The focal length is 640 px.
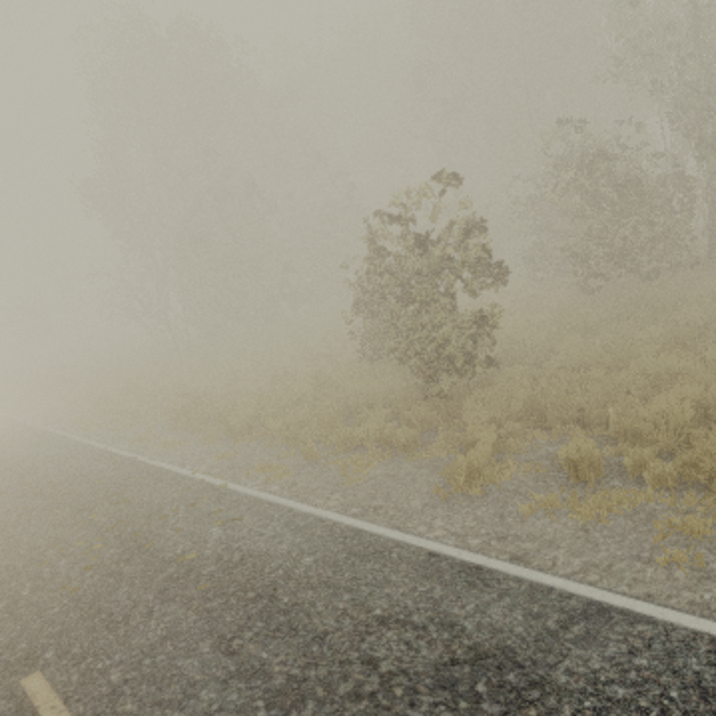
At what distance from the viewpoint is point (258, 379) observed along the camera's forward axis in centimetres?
1829

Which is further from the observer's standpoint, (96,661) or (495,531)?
(495,531)

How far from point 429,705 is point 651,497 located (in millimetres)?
3735

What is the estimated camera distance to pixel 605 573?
17.9 ft

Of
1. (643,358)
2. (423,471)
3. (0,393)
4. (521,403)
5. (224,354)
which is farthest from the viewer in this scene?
(0,393)

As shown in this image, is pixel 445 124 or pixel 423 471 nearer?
pixel 423 471

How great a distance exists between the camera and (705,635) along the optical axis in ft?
13.8

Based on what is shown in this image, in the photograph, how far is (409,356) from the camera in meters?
11.5

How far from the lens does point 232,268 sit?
29.2 m

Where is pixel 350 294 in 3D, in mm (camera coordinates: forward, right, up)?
(33627, -386, 3013)

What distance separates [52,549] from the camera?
847 cm

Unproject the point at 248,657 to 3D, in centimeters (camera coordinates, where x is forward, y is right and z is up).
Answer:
(499, -92, -249)

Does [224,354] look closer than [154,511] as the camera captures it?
No

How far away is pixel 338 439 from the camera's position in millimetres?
10738

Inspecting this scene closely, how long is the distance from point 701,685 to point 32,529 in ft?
30.2

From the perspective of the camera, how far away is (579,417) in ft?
33.4

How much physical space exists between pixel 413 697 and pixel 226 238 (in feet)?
86.8

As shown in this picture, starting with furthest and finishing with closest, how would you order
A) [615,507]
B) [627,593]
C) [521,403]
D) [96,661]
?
[521,403], [615,507], [96,661], [627,593]

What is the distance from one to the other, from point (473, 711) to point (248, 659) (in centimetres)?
201

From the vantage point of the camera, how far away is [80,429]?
17.5 metres
